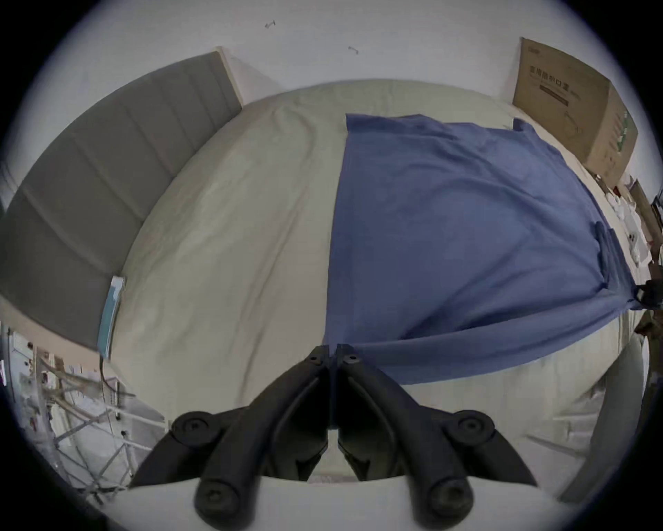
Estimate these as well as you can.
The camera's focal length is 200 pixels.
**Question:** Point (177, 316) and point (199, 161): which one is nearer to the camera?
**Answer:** point (177, 316)

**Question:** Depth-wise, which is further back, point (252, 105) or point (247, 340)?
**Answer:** point (252, 105)

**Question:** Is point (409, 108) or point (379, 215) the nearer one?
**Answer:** point (379, 215)

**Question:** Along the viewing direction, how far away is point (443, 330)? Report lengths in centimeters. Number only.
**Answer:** 13.9

